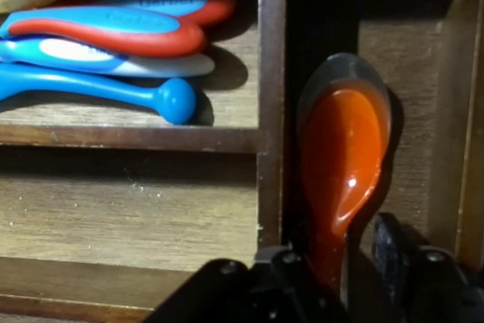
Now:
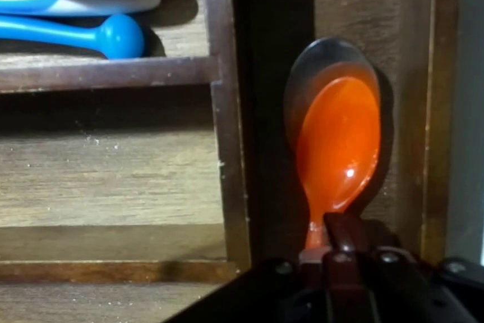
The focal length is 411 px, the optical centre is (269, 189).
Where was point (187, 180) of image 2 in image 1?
[222, 232]
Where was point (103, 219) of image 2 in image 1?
[138, 261]
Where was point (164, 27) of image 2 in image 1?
[214, 90]
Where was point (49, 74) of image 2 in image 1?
[111, 134]
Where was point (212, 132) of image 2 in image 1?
[251, 192]
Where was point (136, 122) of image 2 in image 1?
[179, 173]
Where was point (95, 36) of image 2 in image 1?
[152, 96]
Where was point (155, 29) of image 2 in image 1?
[206, 92]
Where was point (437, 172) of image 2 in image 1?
[467, 254]
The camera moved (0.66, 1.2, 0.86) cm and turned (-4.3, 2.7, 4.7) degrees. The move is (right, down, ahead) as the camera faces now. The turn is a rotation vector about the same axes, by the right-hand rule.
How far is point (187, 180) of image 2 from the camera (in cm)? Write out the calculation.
In image 1: (222, 232)
Lens distortion: small
Without the rotation = (222, 232) rotated by (4.3, -2.7, -4.7) degrees = (205, 206)
Parallax in y = 206 − 180 = 26 px
Pixels from centre = 206 − 189 = 17 px
Depth = (focal length × move down − pixels from centre × move ahead) / parallax = (411 × 1.2 − 17 × 0.86) / 26 = (493.2 − 14.62) / 26 = 478.58 / 26 = 18.4 cm
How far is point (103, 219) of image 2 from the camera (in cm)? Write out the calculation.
In image 1: (138, 261)
Lens distortion: small
Without the rotation = (138, 261) rotated by (4.3, -2.7, -4.7) degrees = (123, 242)
Parallax in y = 242 − 219 = 23 px
Pixels from centre = 242 − 189 = 53 px
Depth = (focal length × move down − pixels from centre × move ahead) / parallax = (411 × 1.2 − 53 × 0.86) / 23 = (493.2 − 45.58) / 23 = 447.62 / 23 = 19.5 cm
